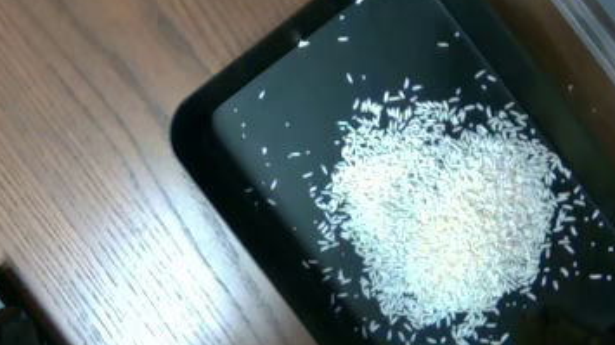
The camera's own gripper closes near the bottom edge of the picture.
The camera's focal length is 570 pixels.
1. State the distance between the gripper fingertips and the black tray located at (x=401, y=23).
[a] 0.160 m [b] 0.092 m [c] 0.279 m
[c] 0.279 m
